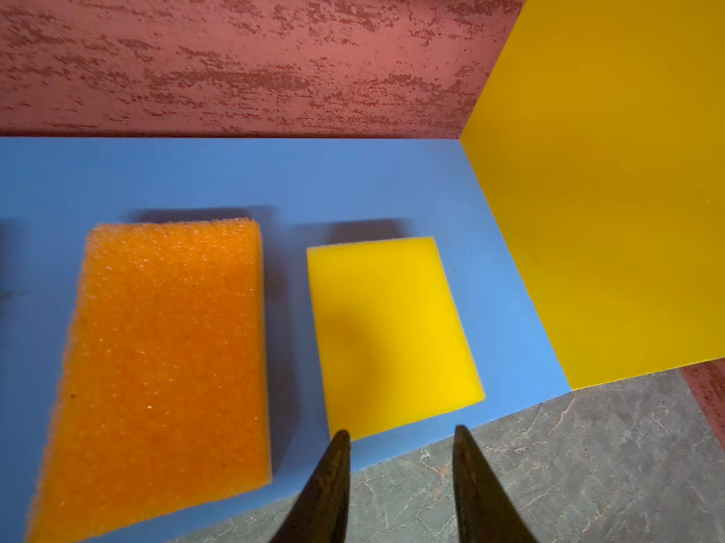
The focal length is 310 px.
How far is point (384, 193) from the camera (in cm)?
21.7
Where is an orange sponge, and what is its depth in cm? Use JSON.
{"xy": [158, 367], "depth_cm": 12.2}
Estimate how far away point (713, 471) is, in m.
0.350
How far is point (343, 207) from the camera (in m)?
0.202
